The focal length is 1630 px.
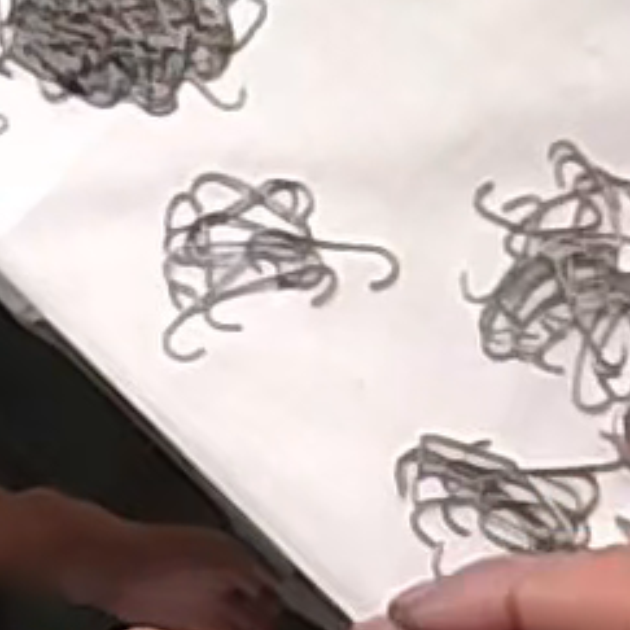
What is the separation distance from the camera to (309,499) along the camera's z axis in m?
0.473

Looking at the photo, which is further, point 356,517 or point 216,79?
point 216,79

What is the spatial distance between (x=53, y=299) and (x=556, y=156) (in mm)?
163

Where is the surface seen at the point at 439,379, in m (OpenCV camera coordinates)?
(0.037, 0.019, 0.488)

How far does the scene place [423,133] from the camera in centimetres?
51.9

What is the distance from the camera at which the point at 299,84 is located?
522 millimetres

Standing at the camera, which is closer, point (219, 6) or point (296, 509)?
point (296, 509)

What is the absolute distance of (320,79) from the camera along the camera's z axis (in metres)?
0.524

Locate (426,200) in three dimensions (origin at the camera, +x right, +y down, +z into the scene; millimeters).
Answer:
(34, -35, 509)

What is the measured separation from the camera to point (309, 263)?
1.632ft

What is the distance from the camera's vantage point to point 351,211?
506 mm

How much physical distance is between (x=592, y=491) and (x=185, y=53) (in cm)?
18.7

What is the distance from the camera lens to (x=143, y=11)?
1.717 feet

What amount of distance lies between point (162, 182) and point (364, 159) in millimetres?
64

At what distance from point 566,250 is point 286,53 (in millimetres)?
110

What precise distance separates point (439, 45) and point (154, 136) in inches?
3.84

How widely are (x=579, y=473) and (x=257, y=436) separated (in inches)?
3.74

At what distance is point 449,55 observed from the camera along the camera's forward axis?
529 mm

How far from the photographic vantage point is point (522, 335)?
494 millimetres

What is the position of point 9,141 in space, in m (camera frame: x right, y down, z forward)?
(-0.097, -0.055, 0.510)
